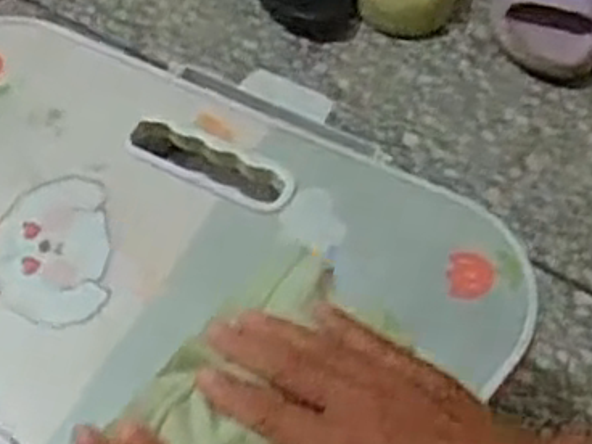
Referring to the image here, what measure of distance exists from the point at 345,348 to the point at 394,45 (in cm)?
45.8

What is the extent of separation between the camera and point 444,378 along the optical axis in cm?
49.8

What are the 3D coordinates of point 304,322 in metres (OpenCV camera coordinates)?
(0.004, 0.049, 0.516)

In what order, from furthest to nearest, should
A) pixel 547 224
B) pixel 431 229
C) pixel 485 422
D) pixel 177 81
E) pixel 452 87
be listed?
1. pixel 452 87
2. pixel 547 224
3. pixel 177 81
4. pixel 431 229
5. pixel 485 422

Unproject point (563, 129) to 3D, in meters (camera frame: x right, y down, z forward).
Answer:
(0.214, -0.074, 0.842)

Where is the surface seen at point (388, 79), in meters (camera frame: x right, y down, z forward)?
(0.078, -0.120, 0.890)

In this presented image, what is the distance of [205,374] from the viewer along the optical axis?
19.68 inches

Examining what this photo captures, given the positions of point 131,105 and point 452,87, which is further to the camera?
point 452,87

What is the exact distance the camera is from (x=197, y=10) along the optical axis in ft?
3.092

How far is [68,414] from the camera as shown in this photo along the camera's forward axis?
0.501 metres

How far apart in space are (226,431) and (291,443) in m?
0.032

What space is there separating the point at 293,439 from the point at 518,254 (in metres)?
0.154

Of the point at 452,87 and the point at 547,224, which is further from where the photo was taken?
the point at 452,87

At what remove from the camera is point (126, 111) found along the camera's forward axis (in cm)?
59.3

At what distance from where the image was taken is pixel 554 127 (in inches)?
33.32

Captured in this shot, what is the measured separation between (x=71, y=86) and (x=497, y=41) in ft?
1.355

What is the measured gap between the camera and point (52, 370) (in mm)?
517

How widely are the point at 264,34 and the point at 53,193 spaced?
392 millimetres

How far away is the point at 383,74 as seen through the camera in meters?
0.895

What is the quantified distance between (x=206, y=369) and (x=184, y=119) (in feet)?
0.525

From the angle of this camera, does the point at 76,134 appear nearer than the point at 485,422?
No

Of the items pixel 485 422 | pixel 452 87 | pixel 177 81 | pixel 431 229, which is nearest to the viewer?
pixel 485 422

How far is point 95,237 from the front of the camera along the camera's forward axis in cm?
55.7
